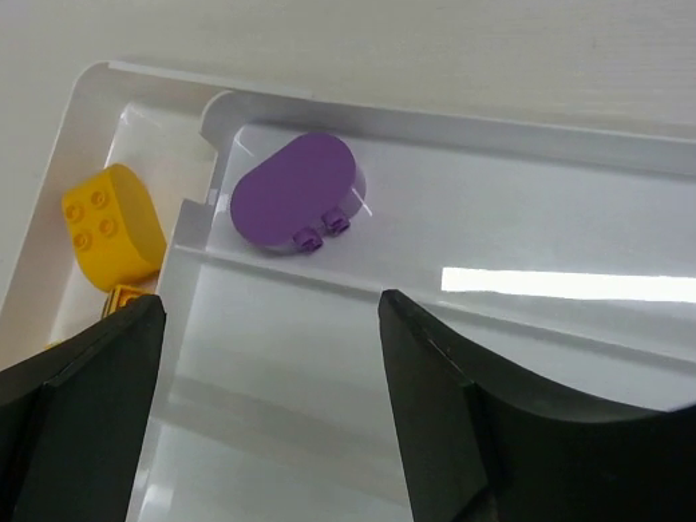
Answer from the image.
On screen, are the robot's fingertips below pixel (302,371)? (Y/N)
N
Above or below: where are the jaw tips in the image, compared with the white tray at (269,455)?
above
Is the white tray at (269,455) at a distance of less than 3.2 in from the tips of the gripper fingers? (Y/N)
N
